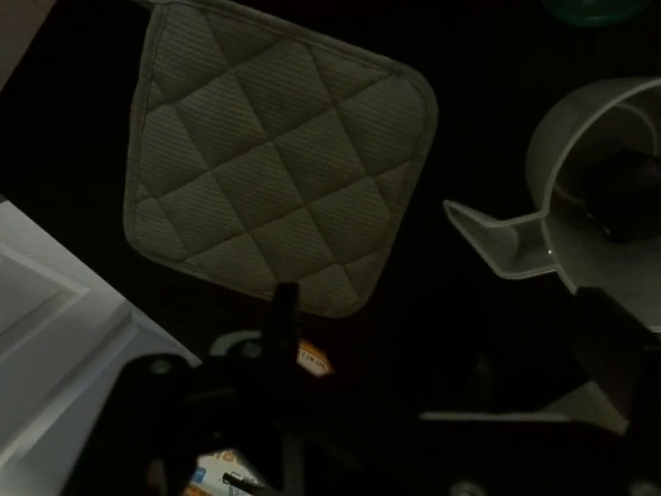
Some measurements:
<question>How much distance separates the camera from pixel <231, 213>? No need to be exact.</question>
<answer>39 cm.</answer>
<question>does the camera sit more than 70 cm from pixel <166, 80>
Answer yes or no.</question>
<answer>No.</answer>
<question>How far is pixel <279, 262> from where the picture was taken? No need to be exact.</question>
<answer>40 cm.</answer>
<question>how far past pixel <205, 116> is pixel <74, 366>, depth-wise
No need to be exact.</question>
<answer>68 cm.</answer>
